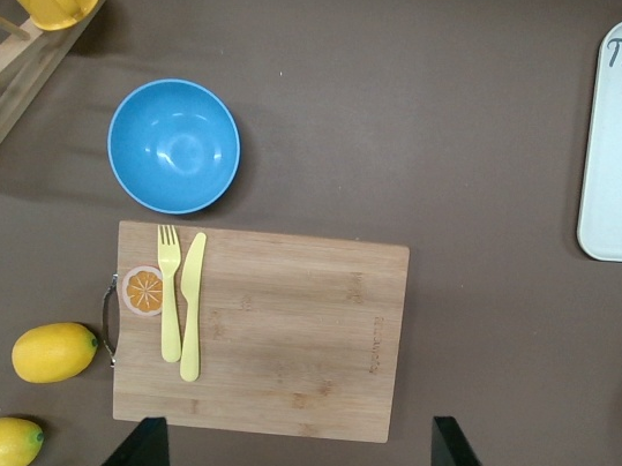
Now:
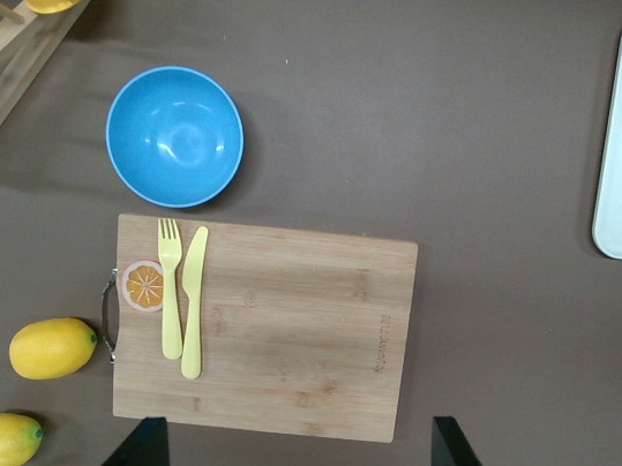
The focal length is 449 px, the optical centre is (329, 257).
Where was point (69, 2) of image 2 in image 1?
[74, 20]
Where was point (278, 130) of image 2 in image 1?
[273, 140]
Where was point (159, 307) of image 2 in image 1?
[159, 311]
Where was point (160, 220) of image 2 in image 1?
[160, 227]
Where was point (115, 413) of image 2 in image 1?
[115, 416]
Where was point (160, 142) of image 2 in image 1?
[160, 151]
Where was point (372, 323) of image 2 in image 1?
[365, 325]
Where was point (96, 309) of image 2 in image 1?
[97, 314]
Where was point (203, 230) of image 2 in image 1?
[201, 235]
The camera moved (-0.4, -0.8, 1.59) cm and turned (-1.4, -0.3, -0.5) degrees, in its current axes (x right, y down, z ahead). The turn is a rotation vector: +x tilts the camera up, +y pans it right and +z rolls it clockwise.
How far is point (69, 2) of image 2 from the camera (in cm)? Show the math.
In image 1: (74, 20)
Lens distortion: small
With the camera's turn undone = (74, 20) rotated by (1.4, 0.3, 0.5) degrees = (76, 4)
Shift in x = 76 − 69 = 7 px, too small to triangulate
Depth ≈ 39.6 cm
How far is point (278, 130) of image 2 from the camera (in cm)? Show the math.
In image 1: (273, 140)
Lens distortion: small
With the camera's turn undone = (273, 140) rotated by (1.4, 0.3, 0.5) degrees = (276, 128)
Shift in x = 276 − 278 = -2 px, too small to triangulate
Depth ≈ 48.2 cm
